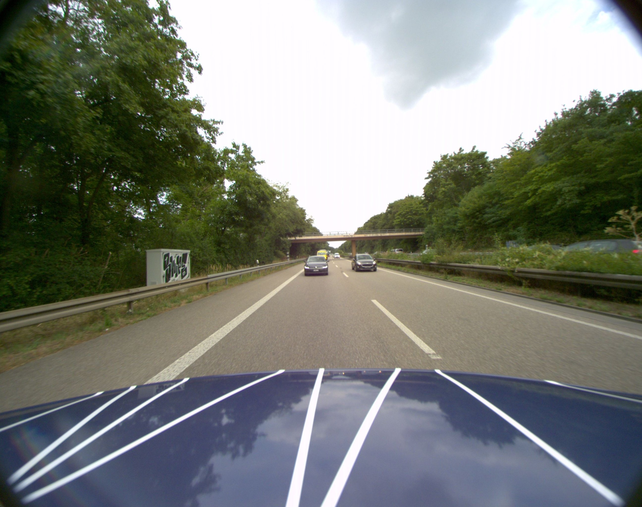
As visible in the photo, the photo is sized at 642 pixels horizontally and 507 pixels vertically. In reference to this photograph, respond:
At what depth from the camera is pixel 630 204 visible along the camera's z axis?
18.8 m

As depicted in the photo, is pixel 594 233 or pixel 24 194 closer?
pixel 24 194

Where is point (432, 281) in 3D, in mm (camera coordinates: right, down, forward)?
(5800, 1361, 11873)

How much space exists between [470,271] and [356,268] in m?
10.7

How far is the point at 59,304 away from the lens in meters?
6.53

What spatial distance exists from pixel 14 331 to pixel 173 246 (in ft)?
34.0

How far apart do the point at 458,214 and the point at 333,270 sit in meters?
32.5

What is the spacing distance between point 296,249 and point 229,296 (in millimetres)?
54948

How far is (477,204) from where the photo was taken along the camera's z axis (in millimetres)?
32244

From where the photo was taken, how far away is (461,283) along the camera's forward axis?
33.7 ft

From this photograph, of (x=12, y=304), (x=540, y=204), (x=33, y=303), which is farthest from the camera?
(x=540, y=204)

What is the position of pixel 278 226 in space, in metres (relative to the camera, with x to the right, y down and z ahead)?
(-6.49, -4.40, 33.25)

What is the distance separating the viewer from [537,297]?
6.83m

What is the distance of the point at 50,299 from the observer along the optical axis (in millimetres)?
6603

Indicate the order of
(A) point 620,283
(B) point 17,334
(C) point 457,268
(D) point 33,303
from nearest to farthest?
(B) point 17,334, (A) point 620,283, (D) point 33,303, (C) point 457,268

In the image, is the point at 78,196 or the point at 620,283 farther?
the point at 78,196

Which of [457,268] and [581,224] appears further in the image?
[581,224]

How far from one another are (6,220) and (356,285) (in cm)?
1174

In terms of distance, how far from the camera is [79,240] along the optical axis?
32.8 feet

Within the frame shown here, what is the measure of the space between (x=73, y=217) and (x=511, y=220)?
129 feet

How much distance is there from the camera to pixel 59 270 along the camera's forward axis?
6.82 meters

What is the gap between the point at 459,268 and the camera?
36.7ft

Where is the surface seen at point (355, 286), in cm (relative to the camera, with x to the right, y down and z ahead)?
(158, 148, 1084)
